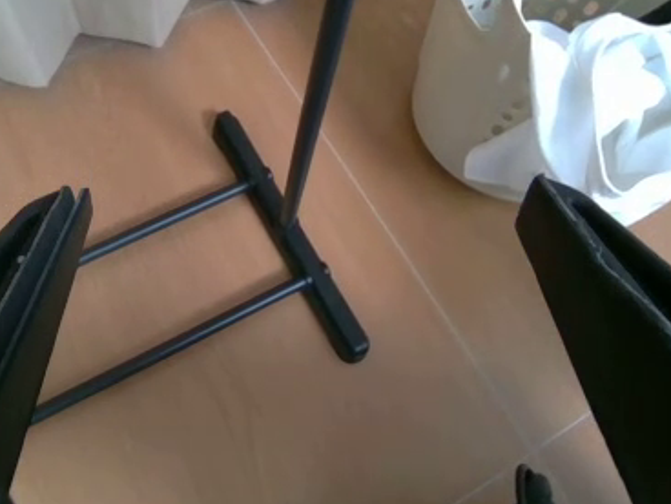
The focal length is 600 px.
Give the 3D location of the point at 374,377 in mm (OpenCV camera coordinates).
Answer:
(47, 161, 792)

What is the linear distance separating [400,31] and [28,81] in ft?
1.99

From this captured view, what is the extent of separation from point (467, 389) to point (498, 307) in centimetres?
12.7

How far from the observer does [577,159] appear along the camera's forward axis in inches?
23.75

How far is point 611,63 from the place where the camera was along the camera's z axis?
0.58 meters

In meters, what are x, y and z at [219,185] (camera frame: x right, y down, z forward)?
(-0.171, -0.098, 0.854)

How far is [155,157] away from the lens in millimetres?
848

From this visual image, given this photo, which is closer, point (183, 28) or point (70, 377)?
point (70, 377)

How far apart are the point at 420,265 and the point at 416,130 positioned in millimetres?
226

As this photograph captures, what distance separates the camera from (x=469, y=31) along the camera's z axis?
0.67 m

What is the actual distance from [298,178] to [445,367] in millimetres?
330

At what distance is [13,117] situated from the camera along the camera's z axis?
0.83 metres

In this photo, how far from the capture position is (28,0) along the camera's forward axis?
2.342 ft

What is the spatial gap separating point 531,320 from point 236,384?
415 millimetres

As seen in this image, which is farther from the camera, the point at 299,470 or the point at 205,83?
the point at 205,83

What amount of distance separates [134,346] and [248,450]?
0.20 metres

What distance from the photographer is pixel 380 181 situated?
2.961 feet

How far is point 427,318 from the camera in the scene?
83.6cm

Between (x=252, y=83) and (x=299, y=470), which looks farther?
(x=252, y=83)

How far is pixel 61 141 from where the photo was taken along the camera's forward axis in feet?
2.72

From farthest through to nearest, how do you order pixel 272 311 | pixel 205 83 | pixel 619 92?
pixel 205 83
pixel 272 311
pixel 619 92

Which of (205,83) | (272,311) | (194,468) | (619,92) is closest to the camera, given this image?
(619,92)

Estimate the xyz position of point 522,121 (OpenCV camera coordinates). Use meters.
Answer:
(0.214, -0.153, 0.720)
